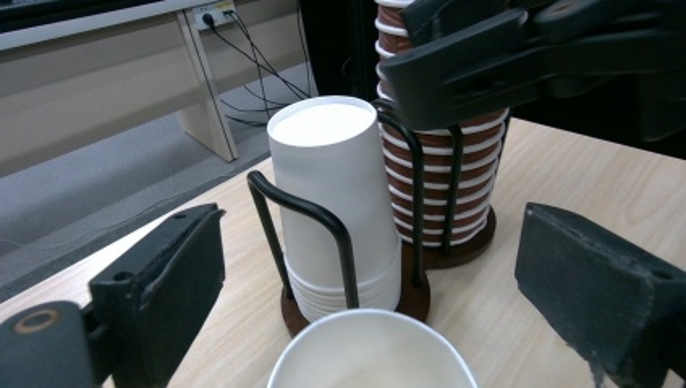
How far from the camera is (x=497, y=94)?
0.280 ft

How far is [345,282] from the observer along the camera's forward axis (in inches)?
6.67

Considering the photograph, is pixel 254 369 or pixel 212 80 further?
pixel 212 80

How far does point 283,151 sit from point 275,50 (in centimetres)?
157.6

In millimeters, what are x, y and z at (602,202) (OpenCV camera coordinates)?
(233, 7, 312)

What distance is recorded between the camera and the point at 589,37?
0.073 meters

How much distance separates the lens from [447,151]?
218mm

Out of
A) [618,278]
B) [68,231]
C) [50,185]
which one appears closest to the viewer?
[618,278]

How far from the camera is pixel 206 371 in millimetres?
227

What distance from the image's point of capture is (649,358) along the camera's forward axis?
62mm

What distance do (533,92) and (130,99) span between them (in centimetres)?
147.2

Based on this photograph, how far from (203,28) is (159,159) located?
741 millimetres

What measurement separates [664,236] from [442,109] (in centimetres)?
29.8

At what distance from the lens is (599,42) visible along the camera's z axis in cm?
7.1

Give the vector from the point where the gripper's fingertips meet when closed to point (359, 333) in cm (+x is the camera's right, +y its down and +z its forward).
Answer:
(-0.2, 5.2, 3.7)

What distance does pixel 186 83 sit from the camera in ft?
4.533

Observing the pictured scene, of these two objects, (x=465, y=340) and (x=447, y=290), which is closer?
(x=465, y=340)

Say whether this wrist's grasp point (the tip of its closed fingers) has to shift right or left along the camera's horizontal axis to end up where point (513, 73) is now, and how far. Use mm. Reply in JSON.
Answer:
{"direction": "right", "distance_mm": 31}

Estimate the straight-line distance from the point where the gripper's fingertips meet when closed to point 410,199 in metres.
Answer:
0.144

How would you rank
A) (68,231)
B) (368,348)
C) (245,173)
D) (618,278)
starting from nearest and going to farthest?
(618,278), (368,348), (245,173), (68,231)

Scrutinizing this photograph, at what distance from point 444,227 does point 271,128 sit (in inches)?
5.84

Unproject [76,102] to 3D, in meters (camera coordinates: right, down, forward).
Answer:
(-0.886, -0.307, 1.159)

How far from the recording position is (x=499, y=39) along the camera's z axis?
81mm

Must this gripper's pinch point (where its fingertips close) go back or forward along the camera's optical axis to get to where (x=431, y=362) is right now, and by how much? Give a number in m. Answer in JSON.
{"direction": "forward", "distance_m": 0.026}

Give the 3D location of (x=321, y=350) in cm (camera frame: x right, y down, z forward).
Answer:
(-0.9, 6.6, 14.8)

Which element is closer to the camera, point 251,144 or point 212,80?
point 212,80
